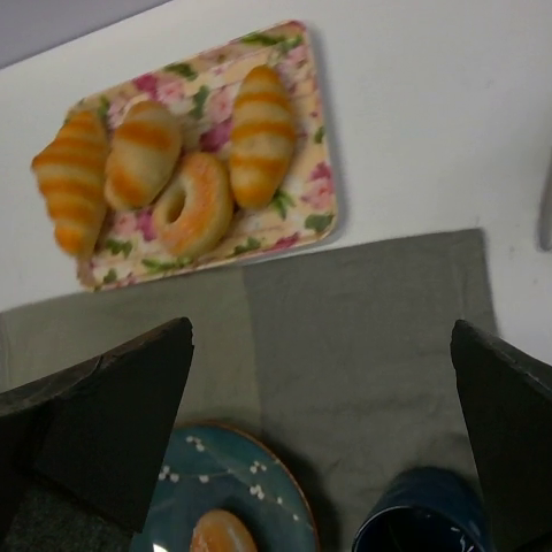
To reach the bread at <146, 143> in this image, which way should the blue plate at <215, 468> go vertically? -> Up.
Is the bread at <146, 143> narrow enough to fit between the fingers when they open to 0.9 inches? Answer yes or no. -> No.
Which way across the photo must the bread at <146, 143> be dragged so that it reaches the dark blue mug at <430, 511>? Answer right or left. -> Right.
Which way along the image's horizontal axis does the dark blue mug at <430, 511> need to go to meet the blue plate at <215, 468>? Reply with left or right. -> Left.
To get the dark blue mug at <430, 511> onto the bread at <146, 143>, is the required image direction down or up? -> Up.
Relative to the dark blue mug at <430, 511>, is the blue plate at <215, 468> closer to or farther from the camera? -> Farther.
